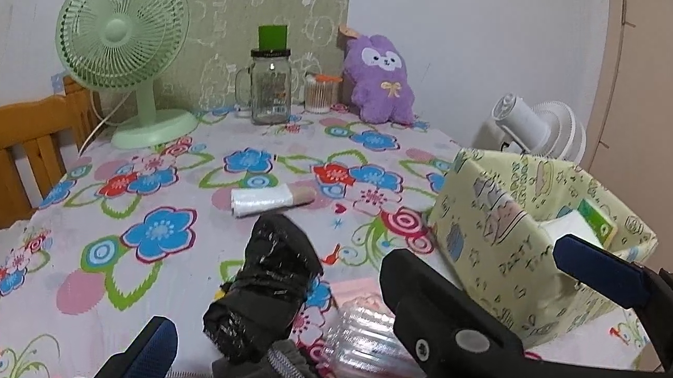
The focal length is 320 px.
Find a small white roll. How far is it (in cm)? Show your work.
Position in the image: (271, 198)
Endpoints: (230, 204), (316, 193)
Apparent size = sqrt((316 - 230)^2 + (204 - 193)^2) = 87 px
Actual size: about 9.5 cm
Distance = focal length * actual size / apparent size = 320 * 9.5 / 87 = 34.9 cm
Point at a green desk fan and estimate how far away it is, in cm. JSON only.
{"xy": [123, 37], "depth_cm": 34.0}
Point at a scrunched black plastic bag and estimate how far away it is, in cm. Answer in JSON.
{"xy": [266, 289], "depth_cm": 19.1}
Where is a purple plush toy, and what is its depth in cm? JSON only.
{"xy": [380, 79], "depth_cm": 57.9}
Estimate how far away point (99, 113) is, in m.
0.574
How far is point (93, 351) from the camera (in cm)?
19.1
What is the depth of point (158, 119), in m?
0.542
